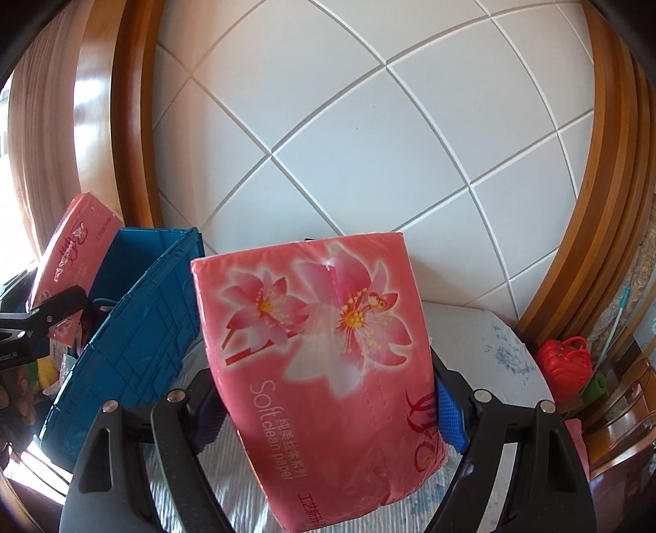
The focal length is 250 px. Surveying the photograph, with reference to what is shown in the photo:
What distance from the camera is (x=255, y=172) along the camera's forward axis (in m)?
0.715

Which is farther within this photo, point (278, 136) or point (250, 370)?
point (278, 136)

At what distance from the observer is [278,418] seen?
73mm

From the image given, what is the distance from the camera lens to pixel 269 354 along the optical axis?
0.077 m

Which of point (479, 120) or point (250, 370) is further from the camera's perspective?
point (479, 120)

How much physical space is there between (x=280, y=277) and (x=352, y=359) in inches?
1.45

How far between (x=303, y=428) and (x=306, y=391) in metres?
0.013

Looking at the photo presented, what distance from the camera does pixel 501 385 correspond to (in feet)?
1.898

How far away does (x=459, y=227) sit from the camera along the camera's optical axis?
2.378ft

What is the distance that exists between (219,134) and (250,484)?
0.929m

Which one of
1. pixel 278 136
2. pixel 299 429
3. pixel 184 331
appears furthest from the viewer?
pixel 278 136

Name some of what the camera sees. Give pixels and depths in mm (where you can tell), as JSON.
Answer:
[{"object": "red bag", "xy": [566, 365]}, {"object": "floral cloth", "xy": [492, 349], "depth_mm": 700}, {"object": "blue crate", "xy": [135, 340], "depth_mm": 326}]

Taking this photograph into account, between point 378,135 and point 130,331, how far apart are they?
0.733 metres

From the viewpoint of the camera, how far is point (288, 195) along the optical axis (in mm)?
750

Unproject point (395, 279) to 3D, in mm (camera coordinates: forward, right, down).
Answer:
(93, 26, 1)

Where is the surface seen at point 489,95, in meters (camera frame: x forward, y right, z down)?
(0.466, 0.464, -0.524)

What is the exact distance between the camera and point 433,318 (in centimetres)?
81.4

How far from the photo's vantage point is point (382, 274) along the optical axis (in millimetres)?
92
